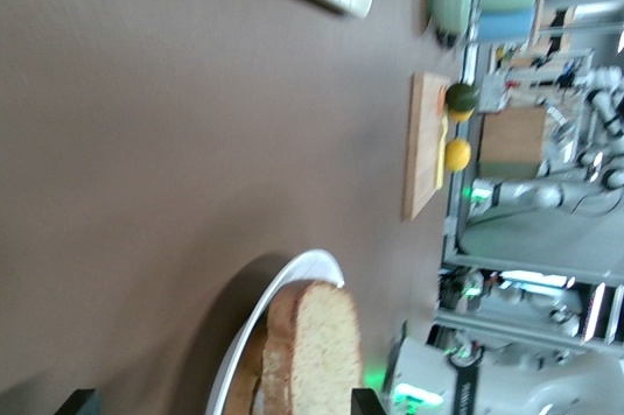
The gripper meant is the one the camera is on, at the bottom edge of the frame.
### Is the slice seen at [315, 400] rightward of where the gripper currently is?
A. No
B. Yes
B.

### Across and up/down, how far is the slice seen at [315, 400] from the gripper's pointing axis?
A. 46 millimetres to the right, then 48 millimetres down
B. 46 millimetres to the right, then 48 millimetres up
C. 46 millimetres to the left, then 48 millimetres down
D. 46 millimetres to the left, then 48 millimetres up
A.

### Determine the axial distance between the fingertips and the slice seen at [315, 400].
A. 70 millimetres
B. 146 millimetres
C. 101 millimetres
C.

